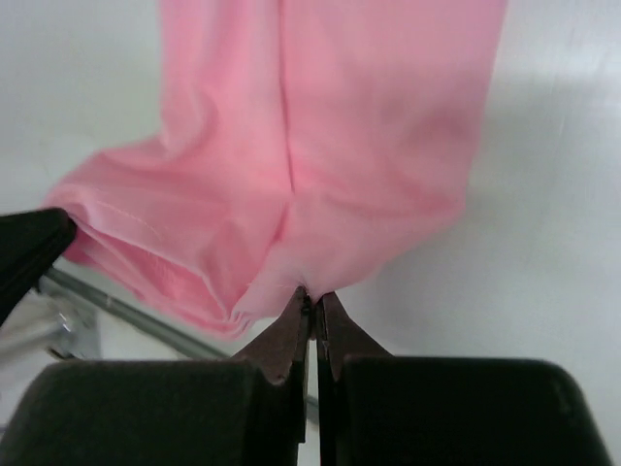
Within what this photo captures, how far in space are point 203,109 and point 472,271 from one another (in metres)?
0.182

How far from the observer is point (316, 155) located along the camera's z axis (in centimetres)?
21.2

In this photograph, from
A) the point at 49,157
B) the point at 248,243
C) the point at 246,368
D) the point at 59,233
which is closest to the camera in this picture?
the point at 246,368

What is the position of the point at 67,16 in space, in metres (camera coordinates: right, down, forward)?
(-0.209, -0.185, 0.319)

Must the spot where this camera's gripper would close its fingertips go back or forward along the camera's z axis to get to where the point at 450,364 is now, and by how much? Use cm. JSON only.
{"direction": "back", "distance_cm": 11.4}

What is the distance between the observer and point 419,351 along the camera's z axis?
0.755 feet

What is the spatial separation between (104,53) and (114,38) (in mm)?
19

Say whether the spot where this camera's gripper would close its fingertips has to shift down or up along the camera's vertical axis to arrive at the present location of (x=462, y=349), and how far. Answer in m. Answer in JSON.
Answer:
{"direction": "down", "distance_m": 0.041}

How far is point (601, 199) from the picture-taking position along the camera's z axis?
0.541 feet

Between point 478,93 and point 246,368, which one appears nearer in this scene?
point 246,368

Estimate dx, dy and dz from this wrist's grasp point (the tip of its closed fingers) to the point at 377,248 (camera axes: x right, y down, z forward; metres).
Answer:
(0.036, -0.017, 0.058)

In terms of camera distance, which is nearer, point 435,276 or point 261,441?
point 261,441

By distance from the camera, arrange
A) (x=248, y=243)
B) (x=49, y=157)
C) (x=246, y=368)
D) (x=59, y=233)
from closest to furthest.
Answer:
(x=246, y=368), (x=59, y=233), (x=248, y=243), (x=49, y=157)

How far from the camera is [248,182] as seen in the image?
0.732 ft

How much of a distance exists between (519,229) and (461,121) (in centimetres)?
6.0

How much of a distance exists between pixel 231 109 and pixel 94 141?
193 mm

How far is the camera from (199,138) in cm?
23.1

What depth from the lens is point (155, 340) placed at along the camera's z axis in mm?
378

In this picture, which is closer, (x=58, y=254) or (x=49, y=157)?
(x=58, y=254)

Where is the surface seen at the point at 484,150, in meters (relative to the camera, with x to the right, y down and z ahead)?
(0.082, -0.041, 0.184)

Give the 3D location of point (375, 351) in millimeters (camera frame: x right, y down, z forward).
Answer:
(13, 25, 83)

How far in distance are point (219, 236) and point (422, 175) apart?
0.366 ft

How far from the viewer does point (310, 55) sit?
0.693 ft

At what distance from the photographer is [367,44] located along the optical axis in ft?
0.647

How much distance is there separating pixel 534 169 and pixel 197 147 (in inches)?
7.22

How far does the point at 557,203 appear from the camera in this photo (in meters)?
0.174

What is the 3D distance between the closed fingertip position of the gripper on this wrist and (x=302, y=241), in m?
0.064
